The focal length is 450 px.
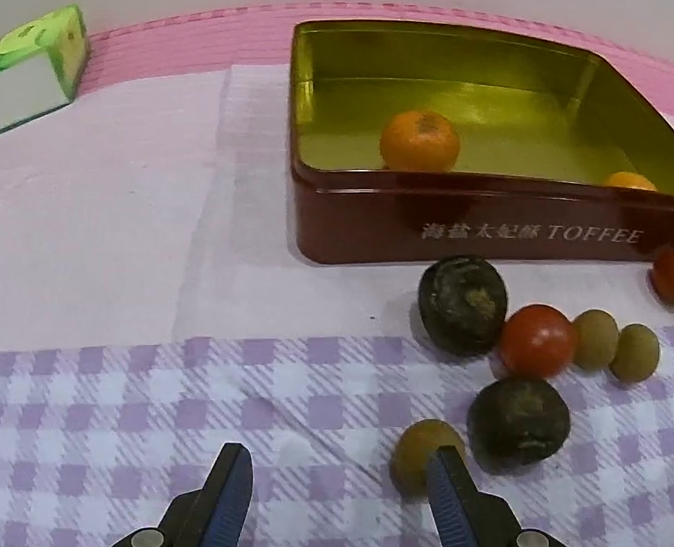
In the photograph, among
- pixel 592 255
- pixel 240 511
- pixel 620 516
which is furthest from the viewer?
pixel 592 255

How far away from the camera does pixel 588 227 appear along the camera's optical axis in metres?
0.188

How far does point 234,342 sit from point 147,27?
40.6 cm

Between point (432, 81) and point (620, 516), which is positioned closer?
point (620, 516)

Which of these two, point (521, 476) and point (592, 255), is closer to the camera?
point (521, 476)

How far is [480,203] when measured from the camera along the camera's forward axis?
175mm

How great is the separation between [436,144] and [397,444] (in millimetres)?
143

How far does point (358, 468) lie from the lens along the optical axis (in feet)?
0.472

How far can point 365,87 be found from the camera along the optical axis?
30.0cm

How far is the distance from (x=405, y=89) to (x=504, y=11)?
25.3 cm

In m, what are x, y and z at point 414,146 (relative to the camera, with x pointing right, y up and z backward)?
(0.037, 0.063, -0.211)

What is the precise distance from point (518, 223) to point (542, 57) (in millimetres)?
193

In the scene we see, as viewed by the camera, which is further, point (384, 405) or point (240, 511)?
point (384, 405)

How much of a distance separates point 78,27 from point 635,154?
485mm

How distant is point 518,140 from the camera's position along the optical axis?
270 mm

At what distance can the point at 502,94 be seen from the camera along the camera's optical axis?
1.002ft

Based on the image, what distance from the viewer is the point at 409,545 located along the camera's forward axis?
12.7 centimetres

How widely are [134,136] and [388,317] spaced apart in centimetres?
21.0

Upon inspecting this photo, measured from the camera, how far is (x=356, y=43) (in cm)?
28.1

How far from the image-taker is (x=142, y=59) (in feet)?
1.147

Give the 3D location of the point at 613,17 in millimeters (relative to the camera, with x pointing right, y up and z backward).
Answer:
(329, 328, -405)

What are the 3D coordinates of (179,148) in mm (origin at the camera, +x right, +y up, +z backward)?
(-95, 79, -256)

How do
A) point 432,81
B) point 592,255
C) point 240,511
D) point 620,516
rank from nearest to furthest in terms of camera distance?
1. point 240,511
2. point 620,516
3. point 592,255
4. point 432,81
